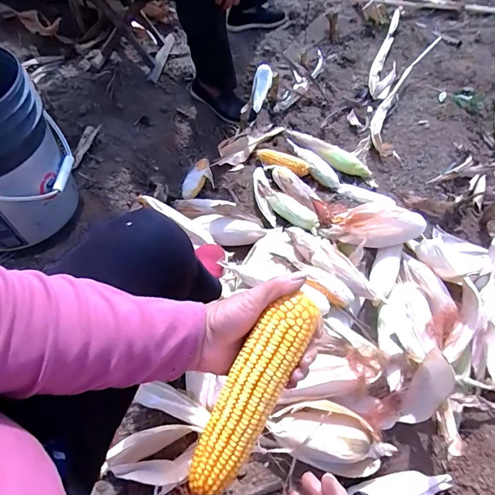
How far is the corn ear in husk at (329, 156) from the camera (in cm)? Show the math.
Opposite edges: (286, 132), (371, 175)
Actual span ≈ 29.0 cm
Apparent span = √((371 − 286)² + (175 − 132)²) = 95 px
Focal length ≈ 380 px
Depth = focal length × actual span ÷ apparent span = 380 × 29.0 ÷ 95 = 116.0 cm
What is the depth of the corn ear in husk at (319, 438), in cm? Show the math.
Opposite edges: (271, 416), (392, 454)
Actual span ≈ 22.9 cm
Apparent span = √((392 − 271)² + (454 − 416)²) = 127 px
Depth = focal length × actual span ÷ apparent span = 380 × 22.9 ÷ 127 = 68.5 cm
